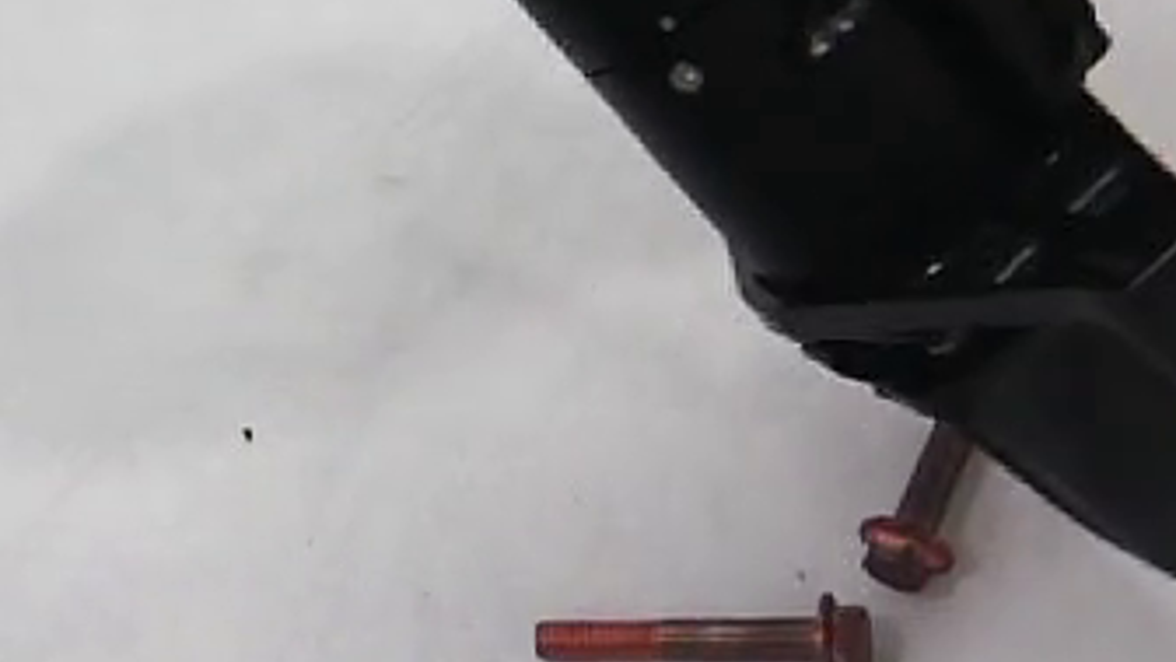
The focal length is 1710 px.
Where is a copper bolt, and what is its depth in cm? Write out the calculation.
Position in the image: (831, 642)
Edges: (537, 642), (873, 642)
Apparent size = 873 − 537 = 336 px
Actual size ≈ 7.3 cm
Depth = focal length × actual size ÷ apparent size = 1710 × 7.3 ÷ 336 = 37.2 cm
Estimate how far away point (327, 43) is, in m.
0.50
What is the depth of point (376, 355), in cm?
44.3
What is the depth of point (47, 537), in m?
0.45
